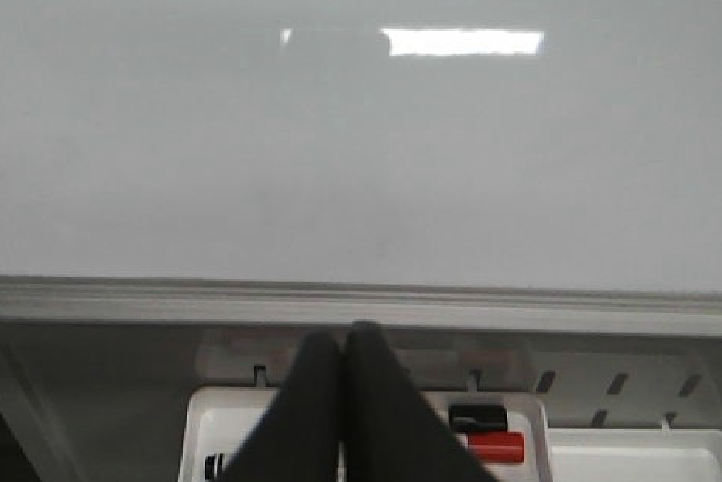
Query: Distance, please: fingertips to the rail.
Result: Around 19.2 cm
